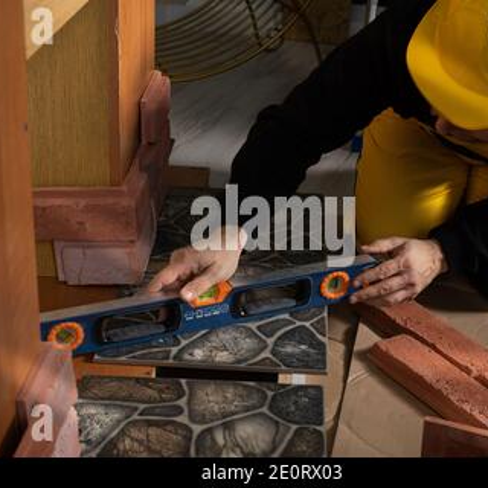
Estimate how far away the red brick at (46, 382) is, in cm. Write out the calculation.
Endpoints: (58, 343), (25, 421)
Actual size ≈ 10.2 cm
Size in the image = √((58 − 25)² + (421 − 343)²) = 85 px
Focal length ≈ 840 px
Depth = focal length × actual size / size in the image = 840 × 10.2 / 85 = 100.8 cm
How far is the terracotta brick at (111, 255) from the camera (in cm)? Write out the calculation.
Endpoints: (57, 276), (156, 236)
Actual size ≈ 19.8 cm
Size in the image = √((156 − 57)² + (276 − 236)²) = 107 px
Depth = focal length × actual size / size in the image = 840 × 19.8 / 107 = 155.4 cm
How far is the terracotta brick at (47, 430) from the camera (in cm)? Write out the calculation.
Endpoints: (15, 451), (80, 450)
Actual size ≈ 7.7 cm
Size in the image = √((80 − 15)² + (451 − 450)²) = 65 px
Depth = focal length × actual size / size in the image = 840 × 7.7 / 65 = 99.5 cm
